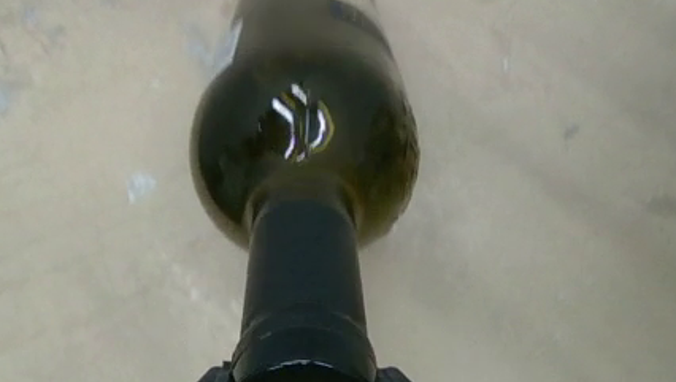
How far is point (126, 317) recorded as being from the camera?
341mm

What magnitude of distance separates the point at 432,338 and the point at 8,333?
0.211 m

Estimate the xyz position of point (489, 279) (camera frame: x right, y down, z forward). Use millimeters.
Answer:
(74, 44, 341)

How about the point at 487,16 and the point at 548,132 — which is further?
the point at 487,16

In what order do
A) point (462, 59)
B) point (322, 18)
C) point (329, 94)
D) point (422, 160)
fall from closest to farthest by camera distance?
1. point (329, 94)
2. point (322, 18)
3. point (422, 160)
4. point (462, 59)

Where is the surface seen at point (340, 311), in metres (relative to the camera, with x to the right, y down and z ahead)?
(0.000, 0.024, 0.134)

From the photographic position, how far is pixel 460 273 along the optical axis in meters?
0.343

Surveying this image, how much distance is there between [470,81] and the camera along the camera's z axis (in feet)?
1.277

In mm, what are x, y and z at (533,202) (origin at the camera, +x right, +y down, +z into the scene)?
(100, 6, 357)

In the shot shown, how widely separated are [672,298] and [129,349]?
0.867ft

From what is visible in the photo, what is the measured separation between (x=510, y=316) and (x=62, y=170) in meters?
0.250

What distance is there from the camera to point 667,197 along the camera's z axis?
355mm

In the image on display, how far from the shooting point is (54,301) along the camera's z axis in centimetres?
34.6

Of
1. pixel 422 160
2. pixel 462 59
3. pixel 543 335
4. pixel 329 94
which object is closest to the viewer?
pixel 329 94

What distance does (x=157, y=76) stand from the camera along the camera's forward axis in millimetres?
401

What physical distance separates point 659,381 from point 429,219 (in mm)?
130

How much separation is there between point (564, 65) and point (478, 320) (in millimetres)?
157

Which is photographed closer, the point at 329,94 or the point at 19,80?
the point at 329,94

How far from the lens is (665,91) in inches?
15.02

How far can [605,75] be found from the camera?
1.271 ft

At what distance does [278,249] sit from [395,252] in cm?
20.2

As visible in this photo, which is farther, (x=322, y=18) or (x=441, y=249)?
(x=441, y=249)

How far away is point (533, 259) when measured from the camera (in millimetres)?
344
